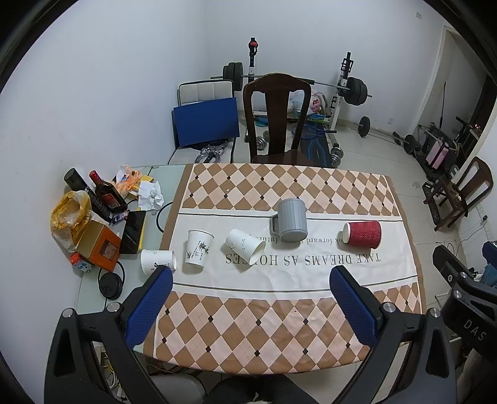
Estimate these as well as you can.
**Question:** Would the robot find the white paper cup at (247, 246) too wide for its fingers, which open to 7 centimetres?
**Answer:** no

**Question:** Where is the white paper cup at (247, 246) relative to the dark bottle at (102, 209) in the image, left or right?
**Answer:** right

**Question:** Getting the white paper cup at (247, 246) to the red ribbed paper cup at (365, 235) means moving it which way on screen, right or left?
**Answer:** right

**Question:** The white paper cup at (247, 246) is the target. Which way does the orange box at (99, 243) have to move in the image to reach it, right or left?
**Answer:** right

